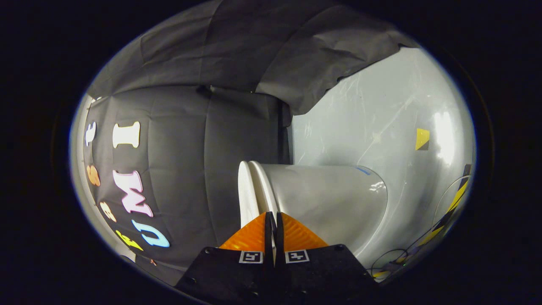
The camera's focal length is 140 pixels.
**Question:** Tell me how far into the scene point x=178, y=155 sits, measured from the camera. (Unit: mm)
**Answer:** Its depth is about 567 millimetres.

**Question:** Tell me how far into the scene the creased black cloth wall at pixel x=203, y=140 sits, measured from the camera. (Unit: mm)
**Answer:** Its depth is about 608 millimetres.

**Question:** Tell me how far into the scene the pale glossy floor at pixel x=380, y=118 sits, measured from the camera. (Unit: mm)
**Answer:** Its depth is about 281 millimetres.

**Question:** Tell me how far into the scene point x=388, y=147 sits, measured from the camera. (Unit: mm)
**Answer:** Its depth is about 265 millimetres.

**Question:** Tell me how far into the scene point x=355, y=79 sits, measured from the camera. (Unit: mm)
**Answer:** Its depth is about 335 millimetres.

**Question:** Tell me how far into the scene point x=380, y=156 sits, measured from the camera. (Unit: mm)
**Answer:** Its depth is about 294 millimetres.

